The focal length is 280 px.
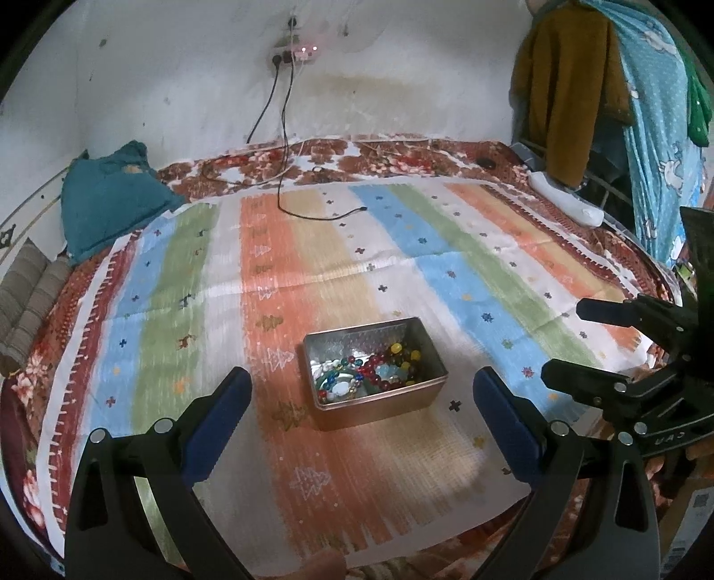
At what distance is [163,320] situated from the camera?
368 mm

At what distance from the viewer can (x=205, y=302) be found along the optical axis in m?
0.40

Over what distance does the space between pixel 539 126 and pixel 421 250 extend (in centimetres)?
111.8

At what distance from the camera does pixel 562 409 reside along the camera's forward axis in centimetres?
28.3

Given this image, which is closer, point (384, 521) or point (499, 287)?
point (384, 521)

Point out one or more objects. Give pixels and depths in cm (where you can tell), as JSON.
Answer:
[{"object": "black charger cable", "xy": [316, 218]}, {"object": "teal pillow", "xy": [107, 196]}, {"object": "metal tin", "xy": [435, 366], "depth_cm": 29.3}, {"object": "floral bedspread", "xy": [402, 156], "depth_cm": 98.0}, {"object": "striped cloth", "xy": [313, 250], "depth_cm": 53.4}]

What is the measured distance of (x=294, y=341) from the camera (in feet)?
1.21

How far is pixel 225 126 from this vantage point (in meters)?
0.83

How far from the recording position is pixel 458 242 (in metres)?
0.60

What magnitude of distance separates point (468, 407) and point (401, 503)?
0.478 feet

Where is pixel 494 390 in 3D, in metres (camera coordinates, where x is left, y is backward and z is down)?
(-0.051, -0.092, 0.037)

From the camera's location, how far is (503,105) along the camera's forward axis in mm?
1052

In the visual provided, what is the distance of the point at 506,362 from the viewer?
356mm

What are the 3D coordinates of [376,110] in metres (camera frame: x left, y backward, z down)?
(-0.064, -0.976, -0.779)

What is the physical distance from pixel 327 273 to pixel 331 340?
0.19 meters

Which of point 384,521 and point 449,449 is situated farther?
point 449,449

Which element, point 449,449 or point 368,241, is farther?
point 368,241

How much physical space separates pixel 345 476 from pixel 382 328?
177 mm
